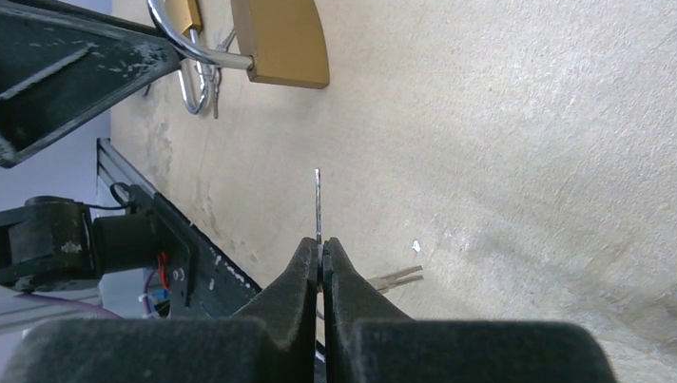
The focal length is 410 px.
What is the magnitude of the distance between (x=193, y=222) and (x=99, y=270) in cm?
10.4

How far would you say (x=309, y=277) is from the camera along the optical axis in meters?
0.10

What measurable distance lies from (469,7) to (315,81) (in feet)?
0.31

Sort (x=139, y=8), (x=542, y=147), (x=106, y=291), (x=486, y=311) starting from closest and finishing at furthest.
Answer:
(x=542, y=147), (x=486, y=311), (x=139, y=8), (x=106, y=291)

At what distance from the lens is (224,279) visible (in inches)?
14.29

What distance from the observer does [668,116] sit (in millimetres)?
134

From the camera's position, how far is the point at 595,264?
15.1cm

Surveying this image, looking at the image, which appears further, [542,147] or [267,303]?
[542,147]

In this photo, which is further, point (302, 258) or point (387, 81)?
point (387, 81)

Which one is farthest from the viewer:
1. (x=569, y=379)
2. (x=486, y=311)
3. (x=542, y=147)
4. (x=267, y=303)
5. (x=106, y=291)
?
(x=106, y=291)

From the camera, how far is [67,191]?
2.167 ft

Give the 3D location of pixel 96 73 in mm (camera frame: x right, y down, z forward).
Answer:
(-104, -51, 175)

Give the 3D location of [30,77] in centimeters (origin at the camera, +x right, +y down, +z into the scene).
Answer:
(-12.8, -4.7, 16.7)

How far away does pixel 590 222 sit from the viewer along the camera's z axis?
0.15 meters

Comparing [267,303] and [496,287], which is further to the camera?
[496,287]

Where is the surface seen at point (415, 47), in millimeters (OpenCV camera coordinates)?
(37, -69, 203)

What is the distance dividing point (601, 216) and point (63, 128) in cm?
21.9

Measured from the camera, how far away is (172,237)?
42.6cm

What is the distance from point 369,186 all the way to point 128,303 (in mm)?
504

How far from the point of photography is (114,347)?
3.2cm

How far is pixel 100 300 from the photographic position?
0.73 m

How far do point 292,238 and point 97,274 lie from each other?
238mm

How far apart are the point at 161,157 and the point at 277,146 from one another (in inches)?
9.26
